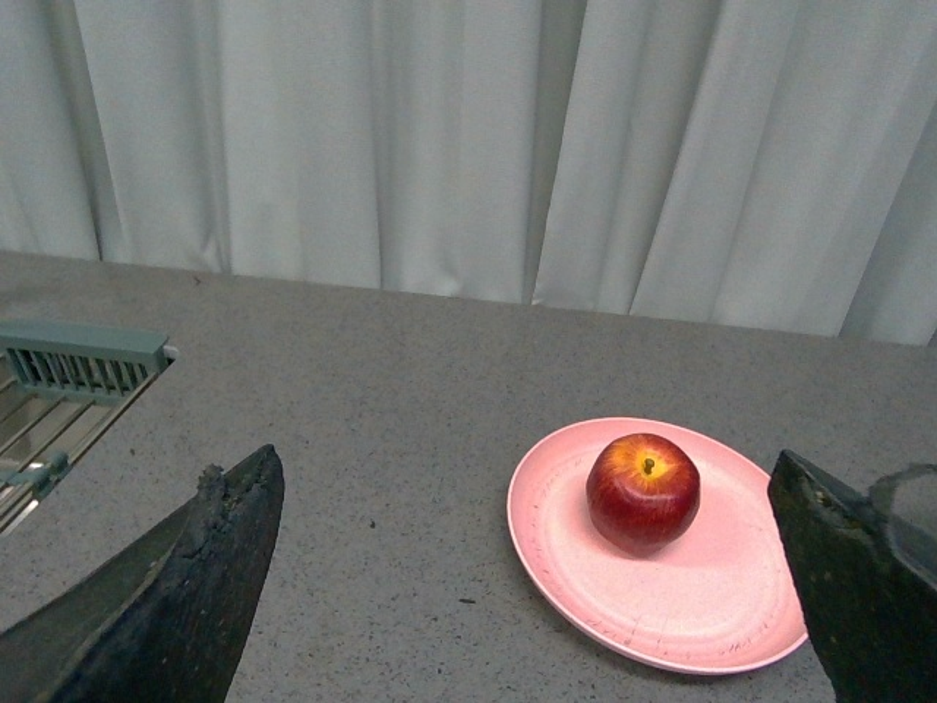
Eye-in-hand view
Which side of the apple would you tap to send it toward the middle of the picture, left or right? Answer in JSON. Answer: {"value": "right"}
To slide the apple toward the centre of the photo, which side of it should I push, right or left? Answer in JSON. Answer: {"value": "right"}
